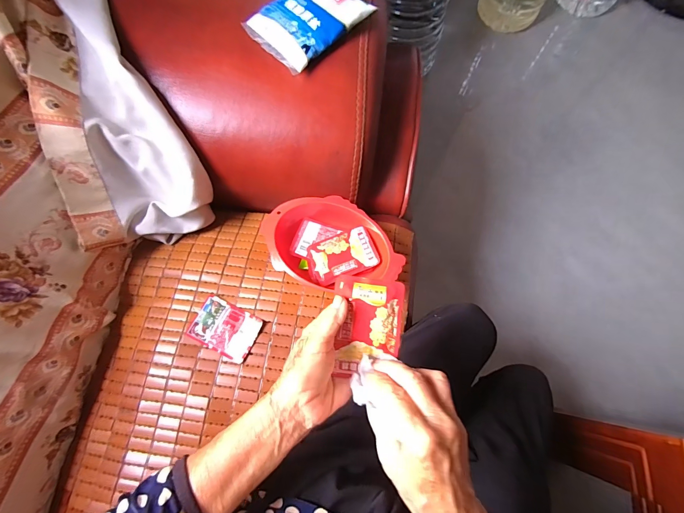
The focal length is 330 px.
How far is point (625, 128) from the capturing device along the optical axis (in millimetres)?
1291

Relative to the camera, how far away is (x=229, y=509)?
0.905 ft

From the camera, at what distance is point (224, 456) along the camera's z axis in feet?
0.907

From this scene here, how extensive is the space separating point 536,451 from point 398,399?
0.293 m

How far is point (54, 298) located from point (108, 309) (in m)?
0.082

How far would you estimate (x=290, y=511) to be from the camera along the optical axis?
318 millimetres

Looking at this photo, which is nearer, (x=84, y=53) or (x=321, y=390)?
(x=321, y=390)

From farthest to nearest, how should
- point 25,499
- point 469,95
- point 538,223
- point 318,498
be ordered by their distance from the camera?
point 469,95, point 538,223, point 25,499, point 318,498

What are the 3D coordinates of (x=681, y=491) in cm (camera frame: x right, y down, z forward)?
(47.7, 33.1, 47.0)

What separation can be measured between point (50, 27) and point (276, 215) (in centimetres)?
41.2

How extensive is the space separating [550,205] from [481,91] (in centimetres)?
70.7

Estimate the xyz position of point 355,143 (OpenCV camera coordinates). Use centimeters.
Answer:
(2.0, -16.8, 49.7)

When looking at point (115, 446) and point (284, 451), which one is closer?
point (284, 451)

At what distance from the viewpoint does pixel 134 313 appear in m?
0.537

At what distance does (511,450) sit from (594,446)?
0.359 meters

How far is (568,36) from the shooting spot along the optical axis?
1.526 meters

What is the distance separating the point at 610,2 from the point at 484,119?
576mm

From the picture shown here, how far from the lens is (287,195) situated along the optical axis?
1.840 feet

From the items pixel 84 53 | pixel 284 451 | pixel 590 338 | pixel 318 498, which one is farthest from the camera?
pixel 590 338

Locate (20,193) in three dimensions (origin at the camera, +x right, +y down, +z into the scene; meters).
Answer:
(-0.427, -0.084, 0.443)

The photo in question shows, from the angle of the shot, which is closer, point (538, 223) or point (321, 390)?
point (321, 390)

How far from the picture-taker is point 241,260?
554 millimetres

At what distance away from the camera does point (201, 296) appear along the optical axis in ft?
1.752
